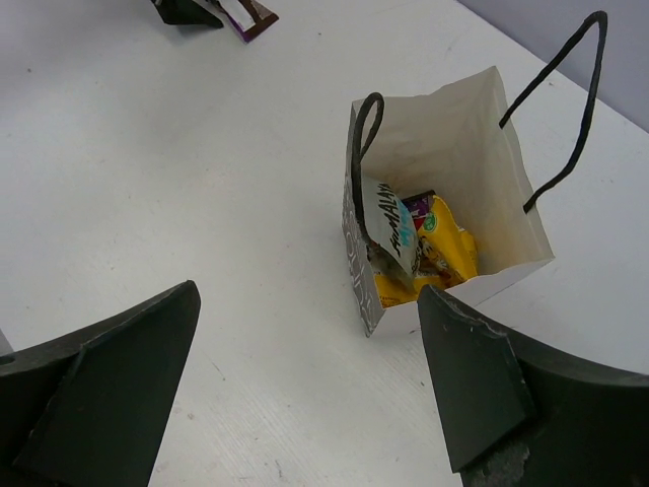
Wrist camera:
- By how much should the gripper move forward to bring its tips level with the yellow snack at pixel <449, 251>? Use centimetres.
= 9.1
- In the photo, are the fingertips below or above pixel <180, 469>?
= above
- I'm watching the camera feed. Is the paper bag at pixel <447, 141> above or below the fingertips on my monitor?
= above
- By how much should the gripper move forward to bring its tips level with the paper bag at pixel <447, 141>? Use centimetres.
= 17.4
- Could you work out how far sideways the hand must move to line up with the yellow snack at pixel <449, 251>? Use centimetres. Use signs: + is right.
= +9.1
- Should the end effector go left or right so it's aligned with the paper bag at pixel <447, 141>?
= right
